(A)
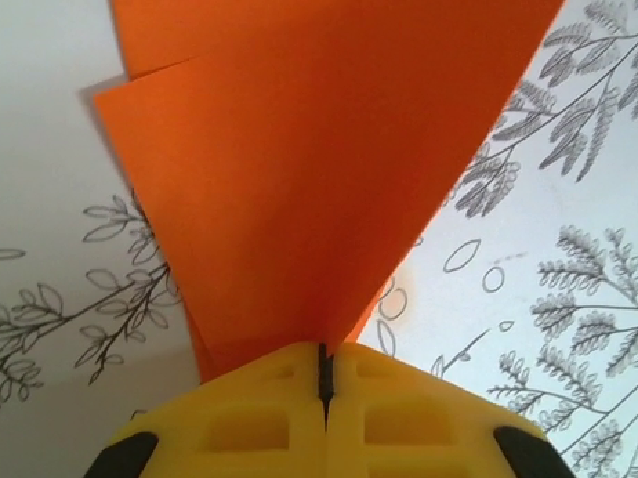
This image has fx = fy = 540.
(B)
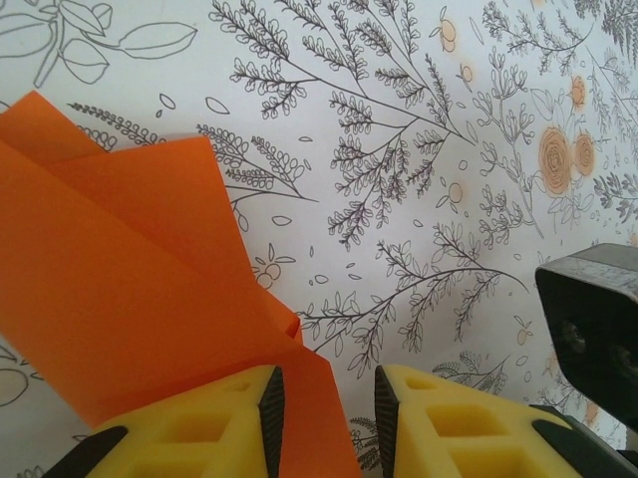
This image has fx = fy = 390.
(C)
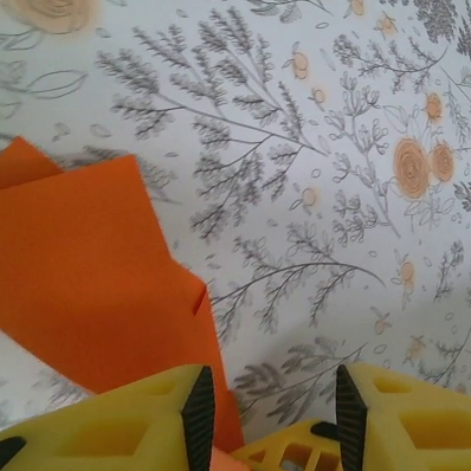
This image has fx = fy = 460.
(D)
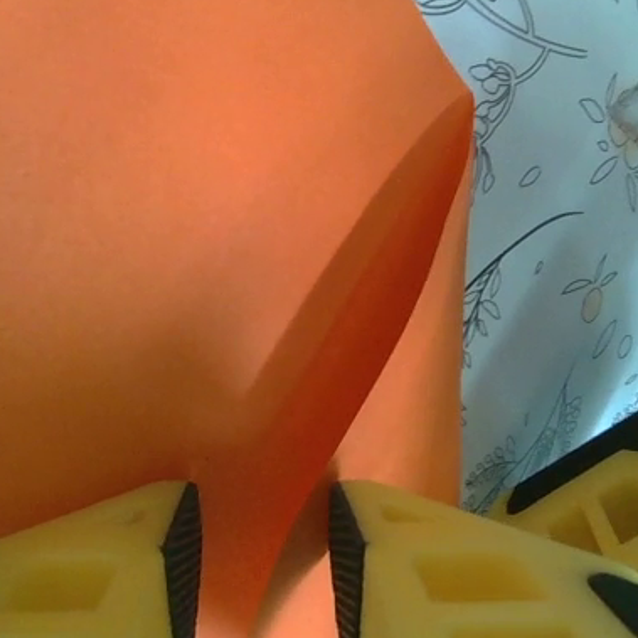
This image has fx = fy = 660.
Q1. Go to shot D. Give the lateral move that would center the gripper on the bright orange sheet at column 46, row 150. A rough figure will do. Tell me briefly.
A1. Best guess: 1 inch to the left.

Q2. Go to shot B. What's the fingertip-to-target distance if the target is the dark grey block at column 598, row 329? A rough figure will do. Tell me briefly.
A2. Something like 3 inches.

